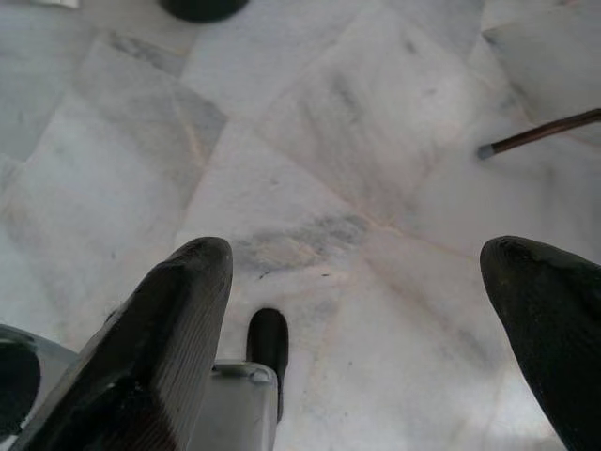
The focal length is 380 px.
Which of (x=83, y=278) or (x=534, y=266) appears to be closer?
(x=534, y=266)

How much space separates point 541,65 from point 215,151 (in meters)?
0.72

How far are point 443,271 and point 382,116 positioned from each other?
31.5cm

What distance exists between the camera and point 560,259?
2.89 inches

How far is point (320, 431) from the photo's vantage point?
65.5 cm

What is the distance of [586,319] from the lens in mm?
62

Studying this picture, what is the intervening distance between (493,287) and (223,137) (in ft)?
2.26

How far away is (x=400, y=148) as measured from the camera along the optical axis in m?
0.74

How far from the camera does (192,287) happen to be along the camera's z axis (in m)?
0.07

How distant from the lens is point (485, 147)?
2.473 feet

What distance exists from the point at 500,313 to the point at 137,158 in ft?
2.43

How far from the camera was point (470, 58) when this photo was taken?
79.2cm

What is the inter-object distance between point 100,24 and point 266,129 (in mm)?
443

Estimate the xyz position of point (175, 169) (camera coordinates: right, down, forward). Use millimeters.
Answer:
(-235, -92, 723)

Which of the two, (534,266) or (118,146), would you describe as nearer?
(534,266)

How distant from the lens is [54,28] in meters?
0.83

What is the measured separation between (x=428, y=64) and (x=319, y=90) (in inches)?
9.09

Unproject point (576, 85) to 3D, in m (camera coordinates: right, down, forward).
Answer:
(0.606, -0.291, 0.837)

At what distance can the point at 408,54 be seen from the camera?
77.0 centimetres

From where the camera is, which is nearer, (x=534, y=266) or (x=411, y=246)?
(x=534, y=266)

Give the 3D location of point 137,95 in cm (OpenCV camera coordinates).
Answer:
(-32.0, -24.3, 75.7)
